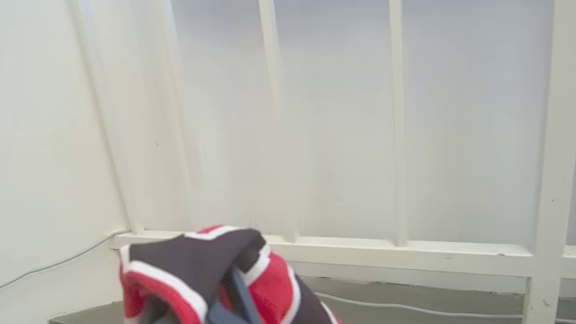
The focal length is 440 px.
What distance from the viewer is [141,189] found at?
100.0 cm

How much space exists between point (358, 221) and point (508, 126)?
0.34 m

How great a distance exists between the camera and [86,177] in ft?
3.06

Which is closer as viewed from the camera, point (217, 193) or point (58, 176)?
point (58, 176)

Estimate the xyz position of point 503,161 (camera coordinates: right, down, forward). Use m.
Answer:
(0.399, 0.005, 0.946)

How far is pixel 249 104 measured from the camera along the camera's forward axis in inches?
42.04

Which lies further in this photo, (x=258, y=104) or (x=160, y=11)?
(x=258, y=104)

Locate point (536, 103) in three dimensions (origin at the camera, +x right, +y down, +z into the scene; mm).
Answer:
(432, -98, 908)

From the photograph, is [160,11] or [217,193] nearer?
[160,11]

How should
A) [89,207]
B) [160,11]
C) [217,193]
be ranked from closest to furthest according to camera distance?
[160,11] → [89,207] → [217,193]

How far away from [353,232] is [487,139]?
32.5 cm

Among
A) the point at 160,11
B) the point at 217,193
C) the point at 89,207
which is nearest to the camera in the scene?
the point at 160,11

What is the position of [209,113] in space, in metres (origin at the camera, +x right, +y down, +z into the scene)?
(-0.192, -0.119, 1.099)

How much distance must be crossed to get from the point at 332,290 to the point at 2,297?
77.1 centimetres

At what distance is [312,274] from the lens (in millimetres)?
1113

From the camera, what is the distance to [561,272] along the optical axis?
0.72 m

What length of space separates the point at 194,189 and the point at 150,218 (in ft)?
0.67

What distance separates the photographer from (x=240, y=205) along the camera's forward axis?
1.15 meters

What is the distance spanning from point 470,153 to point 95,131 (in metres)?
0.77

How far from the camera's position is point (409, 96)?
3.155ft

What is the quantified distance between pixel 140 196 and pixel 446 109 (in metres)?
0.66

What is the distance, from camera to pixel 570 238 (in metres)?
0.95

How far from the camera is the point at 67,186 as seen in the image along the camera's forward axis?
2.996 ft
